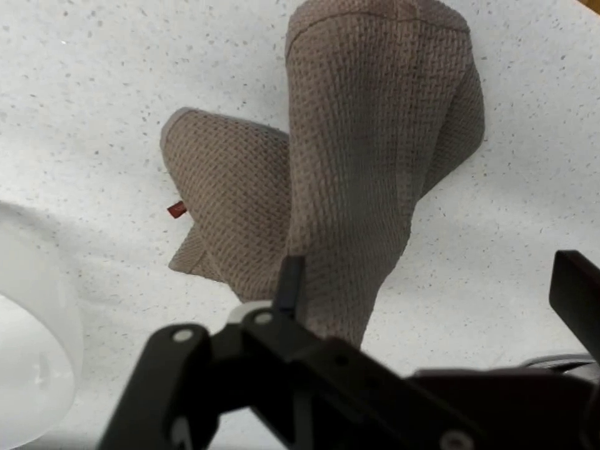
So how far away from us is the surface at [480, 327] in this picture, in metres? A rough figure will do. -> 0.47m
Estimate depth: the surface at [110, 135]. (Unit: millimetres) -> 306mm
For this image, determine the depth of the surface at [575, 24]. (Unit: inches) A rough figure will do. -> 11in
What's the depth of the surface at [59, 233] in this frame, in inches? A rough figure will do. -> 14in
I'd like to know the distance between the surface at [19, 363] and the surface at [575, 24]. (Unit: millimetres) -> 492mm
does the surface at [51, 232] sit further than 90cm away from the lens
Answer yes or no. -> no
